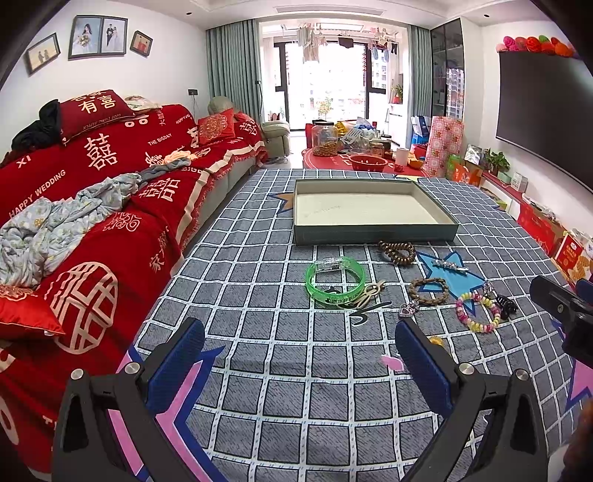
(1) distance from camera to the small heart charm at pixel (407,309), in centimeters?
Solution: Approximately 24.2 cm.
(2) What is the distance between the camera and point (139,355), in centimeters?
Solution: Approximately 19.1 cm.
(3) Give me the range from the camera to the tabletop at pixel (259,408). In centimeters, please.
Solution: Approximately 16.4 cm.
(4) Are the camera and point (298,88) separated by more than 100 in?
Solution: Yep.
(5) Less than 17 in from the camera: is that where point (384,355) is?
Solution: Yep.
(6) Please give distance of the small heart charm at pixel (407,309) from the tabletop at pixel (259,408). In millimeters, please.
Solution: Approximately 191 mm.
